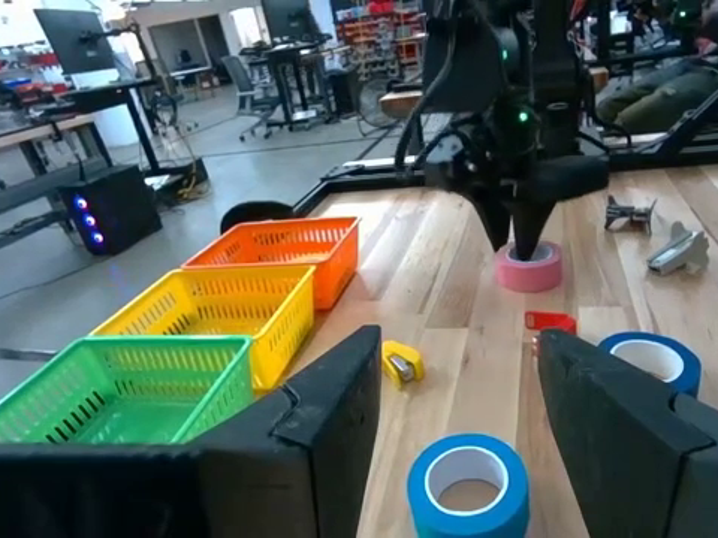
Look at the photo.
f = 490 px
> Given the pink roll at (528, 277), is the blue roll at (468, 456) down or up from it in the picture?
down
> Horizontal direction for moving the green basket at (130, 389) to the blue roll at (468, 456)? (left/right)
right
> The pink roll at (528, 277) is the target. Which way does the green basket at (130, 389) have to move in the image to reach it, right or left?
right
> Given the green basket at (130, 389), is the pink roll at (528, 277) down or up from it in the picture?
up
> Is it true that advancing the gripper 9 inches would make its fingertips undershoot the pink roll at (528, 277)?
yes
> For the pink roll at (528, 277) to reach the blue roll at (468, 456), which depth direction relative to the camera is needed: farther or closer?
closer
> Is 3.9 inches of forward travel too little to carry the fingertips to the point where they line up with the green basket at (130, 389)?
yes
